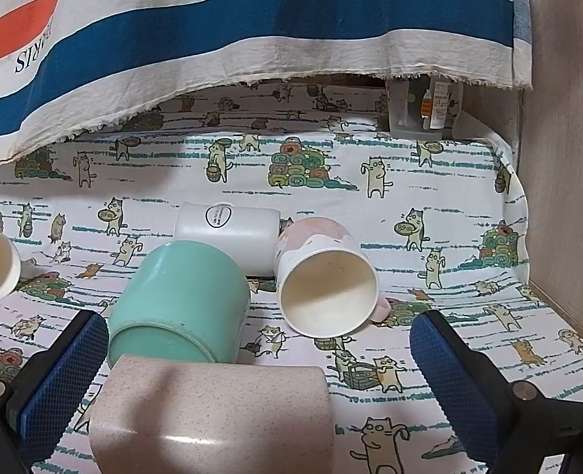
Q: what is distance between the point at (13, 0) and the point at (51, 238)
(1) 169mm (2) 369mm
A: 2
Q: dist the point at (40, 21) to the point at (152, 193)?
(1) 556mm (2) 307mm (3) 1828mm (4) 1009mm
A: 2
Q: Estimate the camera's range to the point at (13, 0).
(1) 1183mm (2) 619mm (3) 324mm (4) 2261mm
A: 3
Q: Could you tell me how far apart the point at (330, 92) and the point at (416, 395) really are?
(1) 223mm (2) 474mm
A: 2
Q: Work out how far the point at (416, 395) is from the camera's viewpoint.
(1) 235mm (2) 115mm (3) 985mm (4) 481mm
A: 1
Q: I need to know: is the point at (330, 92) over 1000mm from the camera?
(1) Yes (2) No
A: 2
